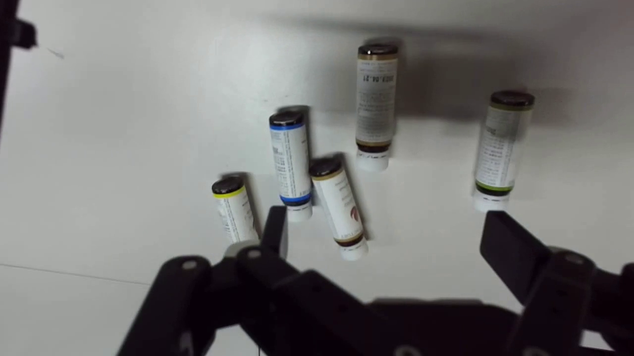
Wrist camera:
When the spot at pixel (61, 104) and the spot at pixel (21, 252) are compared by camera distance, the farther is the spot at pixel (21, 252).
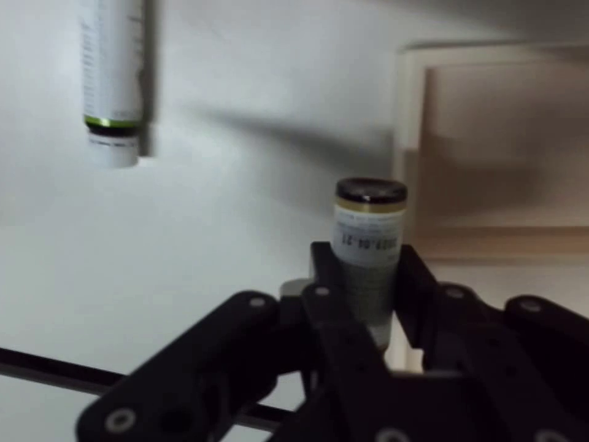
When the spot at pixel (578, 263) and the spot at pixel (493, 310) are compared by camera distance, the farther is the spot at pixel (578, 263).
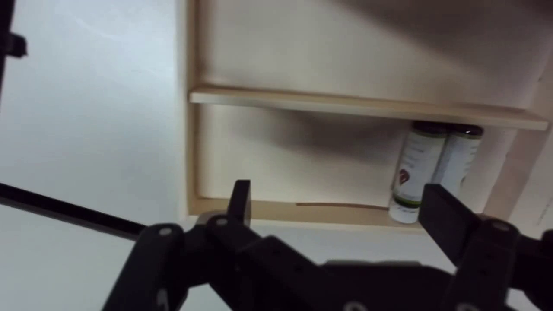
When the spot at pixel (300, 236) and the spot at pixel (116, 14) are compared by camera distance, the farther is the spot at pixel (300, 236).
